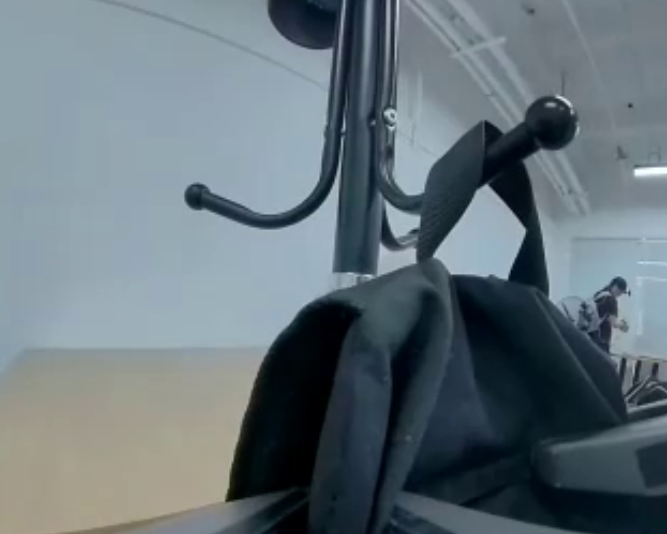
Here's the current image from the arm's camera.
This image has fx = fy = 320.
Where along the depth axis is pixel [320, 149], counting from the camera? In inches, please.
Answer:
64.5 inches or so.
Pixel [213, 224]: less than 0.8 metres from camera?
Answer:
nope
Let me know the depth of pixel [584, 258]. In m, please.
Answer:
Depth: 4.261 metres.
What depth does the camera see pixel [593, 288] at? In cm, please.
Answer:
Depth: 412.0 centimetres.
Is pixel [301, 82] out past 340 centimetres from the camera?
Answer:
nope
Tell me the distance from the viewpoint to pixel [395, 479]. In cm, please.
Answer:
Around 7.8 centimetres.
